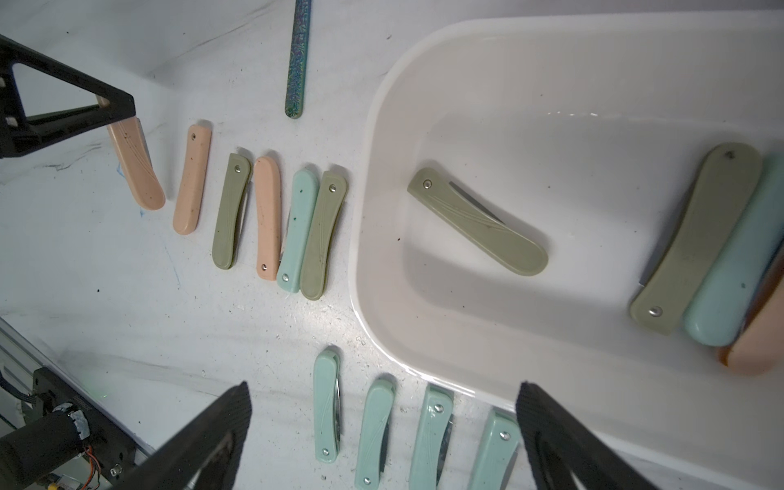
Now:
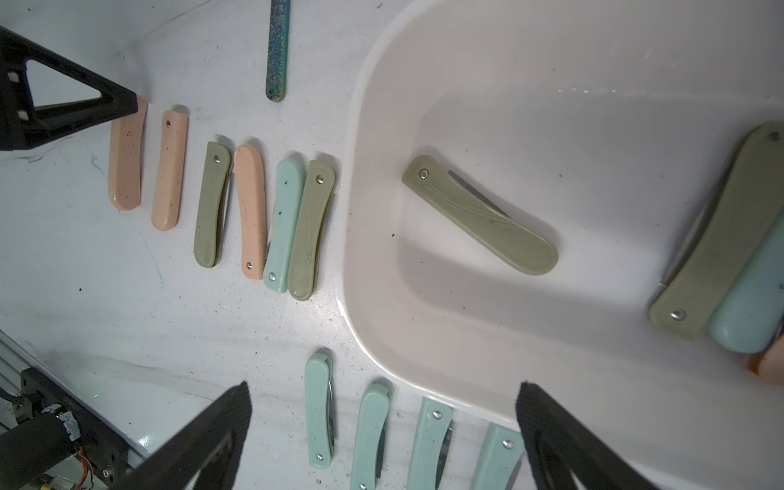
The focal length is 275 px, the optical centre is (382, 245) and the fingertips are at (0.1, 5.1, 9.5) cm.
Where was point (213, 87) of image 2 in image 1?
[236, 105]
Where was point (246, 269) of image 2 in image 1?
[260, 270]
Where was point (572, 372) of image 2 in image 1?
[564, 366]
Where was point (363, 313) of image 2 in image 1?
[373, 310]
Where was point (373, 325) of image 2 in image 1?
[383, 320]
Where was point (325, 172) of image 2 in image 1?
[337, 182]
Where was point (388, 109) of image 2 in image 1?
[397, 127]
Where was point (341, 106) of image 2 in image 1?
[353, 123]
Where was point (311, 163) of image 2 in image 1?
[325, 174]
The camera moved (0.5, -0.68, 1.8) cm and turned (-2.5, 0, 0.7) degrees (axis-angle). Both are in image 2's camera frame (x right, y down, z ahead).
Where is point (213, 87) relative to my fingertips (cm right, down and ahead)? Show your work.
Same point in image 1: (236, 105)
Lens distortion: small
Corrected for the turn = (236, 105) rotated by (2.5, 0, -0.7) degrees = (231, 91)
Disparity in x = 231 − 213 = 18 px
Pixels from centre = 231 − 382 = -151 px
Depth = (focal length × move right − pixels from centre × move ahead) ÷ disparity = (275 × 0.5 − (-151) × 1.8) ÷ 18 = (137.5 − (-271.8)) ÷ 18 = 409.3 ÷ 18 = 22.7 cm
Right of the camera ≈ -13.9 cm
Down from the camera ≈ -12.1 cm
From the fingertips = (right, down, depth) − fingertips = (-13.9, -12.1, 22.7) − (0.1, 5.1, 9.5) = (-14.0, -17.2, 13.2) cm
Between the fingers? no
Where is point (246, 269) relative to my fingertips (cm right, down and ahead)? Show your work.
Same point in image 1: (260, 270)
Lens distortion: small
Corrected for the turn = (260, 270) rotated by (2.5, 0, -0.7) degrees = (261, 259)
Disparity in x = 261 − 246 = 15 px
Pixels from centre = 261 − 382 = -121 px
Depth = (focal length × move right − pixels from centre × move ahead) ÷ disparity = (275 × 0.5 − (-121) × 1.8) ÷ 15 = (137.5 − (-217.8)) ÷ 15 = 355.3 ÷ 15 = 23.7 cm
Right of the camera ≈ -11.8 cm
Down from the camera ≈ 1.9 cm
From the fingertips = (right, down, depth) − fingertips = (-11.8, 1.9, 23.7) − (0.1, 5.1, 9.5) = (-11.9, -3.2, 14.2) cm
Between the fingers? no
